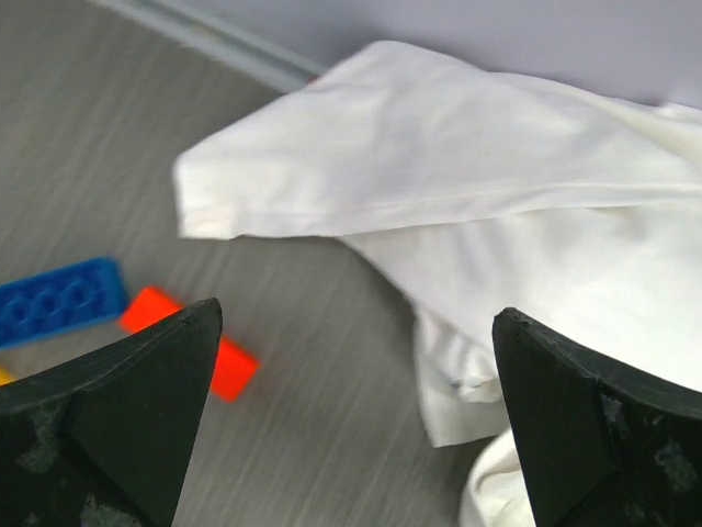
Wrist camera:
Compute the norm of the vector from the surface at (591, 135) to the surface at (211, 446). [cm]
Roughly 25 centimeters in a straight line.

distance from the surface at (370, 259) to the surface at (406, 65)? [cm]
Straight line: 10 centimeters.

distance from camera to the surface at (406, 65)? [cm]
Approximately 25 centimeters.

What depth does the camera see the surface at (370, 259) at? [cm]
25 centimeters, roughly.

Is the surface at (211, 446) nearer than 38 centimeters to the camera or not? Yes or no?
Yes

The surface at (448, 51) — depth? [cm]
Roughly 25 centimeters.

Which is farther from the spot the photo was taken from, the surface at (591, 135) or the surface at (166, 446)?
The surface at (591, 135) lies farther out.

